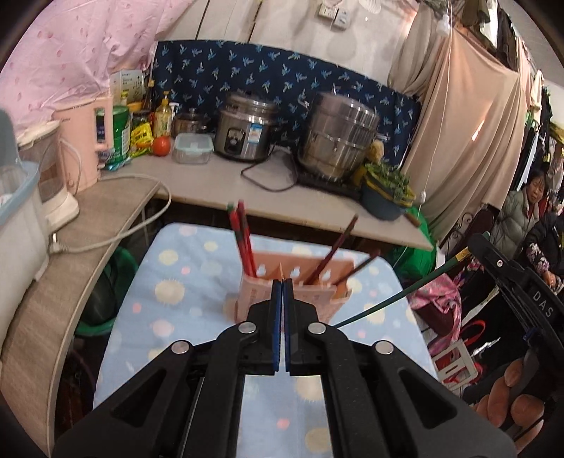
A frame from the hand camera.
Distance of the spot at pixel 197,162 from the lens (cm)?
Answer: About 71.9 cm from the camera.
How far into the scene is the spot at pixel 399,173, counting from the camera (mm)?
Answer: 703 mm, roughly.
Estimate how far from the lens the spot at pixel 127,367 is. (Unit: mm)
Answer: Maybe 226 mm.
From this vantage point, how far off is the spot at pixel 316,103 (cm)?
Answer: 70.5 cm, roughly.
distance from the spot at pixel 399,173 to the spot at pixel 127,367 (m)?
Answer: About 0.939 m.
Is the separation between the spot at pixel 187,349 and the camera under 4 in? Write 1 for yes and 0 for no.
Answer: 1
